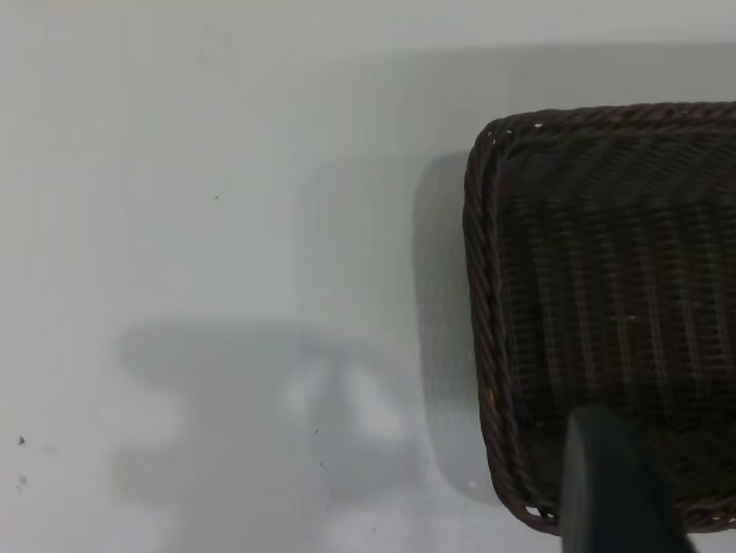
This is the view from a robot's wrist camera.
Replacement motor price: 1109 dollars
If I drew a straight line from the spot at pixel (237,169) to the basket at (659,277), how long would it be, in metres?
=> My estimate is 0.253 meters.
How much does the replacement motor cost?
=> The replacement motor costs 1109 dollars.
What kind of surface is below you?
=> It is a plain, pale surface with a few small dark specks on it.
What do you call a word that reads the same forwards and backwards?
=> A word like that is called a palindrome.
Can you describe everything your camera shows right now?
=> A dark brown woven basket with a braided rim sits on the right, cut off by the edge of the view, and it looks empty. A blurry dark shape, probably part of my gripper, pokes in at the bottom in front of it. The rest is a mostly bare whitish surface with soft grey shadows across it.
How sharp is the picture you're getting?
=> Rather soft and slightly blurry
Please verify whether the lens is less than 0.3 meters from the spot at pixel (440,195).
=> no
